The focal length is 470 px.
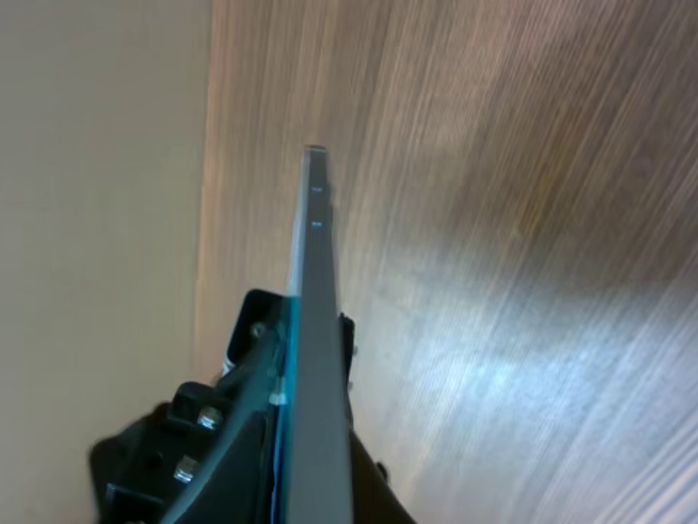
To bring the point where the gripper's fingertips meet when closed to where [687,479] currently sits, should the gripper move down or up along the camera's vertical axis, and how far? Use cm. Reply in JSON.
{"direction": "down", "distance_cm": 9.8}

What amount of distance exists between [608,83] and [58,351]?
596 mm

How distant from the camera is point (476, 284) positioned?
371 millimetres

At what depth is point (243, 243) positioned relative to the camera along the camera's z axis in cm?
56.0

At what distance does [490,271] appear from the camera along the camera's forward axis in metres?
0.360

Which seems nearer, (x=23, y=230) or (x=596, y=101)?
(x=596, y=101)

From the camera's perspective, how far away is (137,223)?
0.539m

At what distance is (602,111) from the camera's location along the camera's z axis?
288mm

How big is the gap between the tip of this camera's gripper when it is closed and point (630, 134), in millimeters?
274

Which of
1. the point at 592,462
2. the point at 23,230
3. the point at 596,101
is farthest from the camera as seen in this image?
the point at 23,230

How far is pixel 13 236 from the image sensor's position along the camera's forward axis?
1.439 feet

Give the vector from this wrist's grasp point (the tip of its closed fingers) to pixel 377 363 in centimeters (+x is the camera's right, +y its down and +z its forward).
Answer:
(3.7, 6.3, 36.6)

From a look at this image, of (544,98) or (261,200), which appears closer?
(544,98)

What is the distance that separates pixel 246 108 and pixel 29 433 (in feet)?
1.588

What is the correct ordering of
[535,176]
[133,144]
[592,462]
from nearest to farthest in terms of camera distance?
[535,176], [592,462], [133,144]

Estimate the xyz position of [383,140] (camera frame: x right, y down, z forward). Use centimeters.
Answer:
(2.7, -10.0, 39.2)

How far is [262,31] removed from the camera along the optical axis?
1.482 ft

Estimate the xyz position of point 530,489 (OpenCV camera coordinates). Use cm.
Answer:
(14.0, 17.8, 38.5)

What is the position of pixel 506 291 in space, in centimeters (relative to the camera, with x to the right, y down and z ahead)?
(11.3, 2.2, 35.5)

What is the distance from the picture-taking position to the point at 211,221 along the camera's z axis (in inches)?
23.50

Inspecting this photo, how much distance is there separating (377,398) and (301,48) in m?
0.339

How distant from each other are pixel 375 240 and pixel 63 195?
0.325m

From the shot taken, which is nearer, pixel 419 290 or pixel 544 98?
pixel 544 98

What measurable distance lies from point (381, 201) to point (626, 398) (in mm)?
222

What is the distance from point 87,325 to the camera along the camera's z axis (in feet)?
1.805

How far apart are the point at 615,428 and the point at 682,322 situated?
8.6cm

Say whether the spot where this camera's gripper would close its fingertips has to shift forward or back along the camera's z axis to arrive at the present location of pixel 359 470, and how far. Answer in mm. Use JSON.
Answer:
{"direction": "back", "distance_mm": 26}
